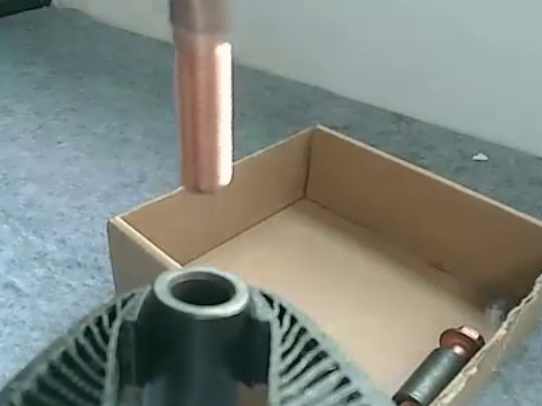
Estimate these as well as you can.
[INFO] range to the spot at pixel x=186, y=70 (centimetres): 9.8
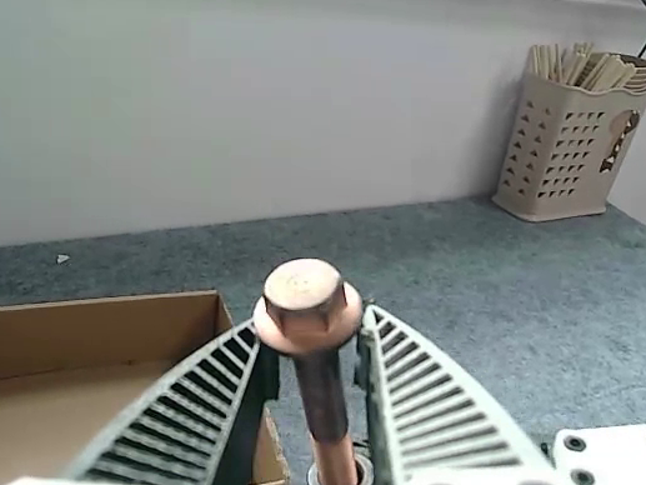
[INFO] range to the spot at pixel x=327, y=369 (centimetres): 11.5
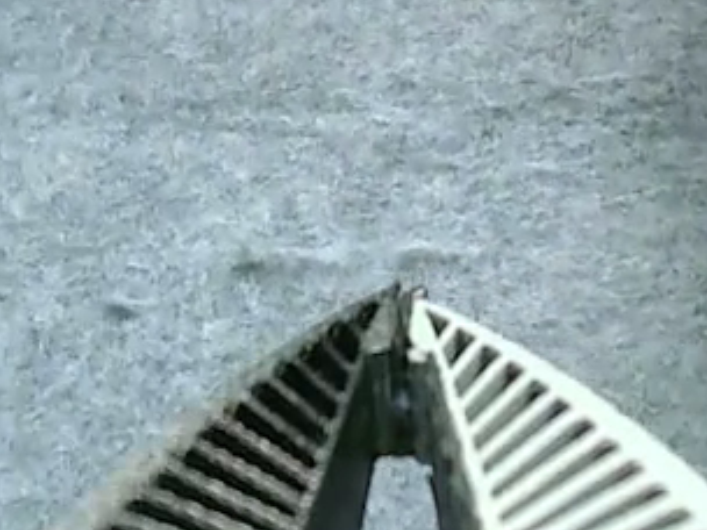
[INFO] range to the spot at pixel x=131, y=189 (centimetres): 23.6
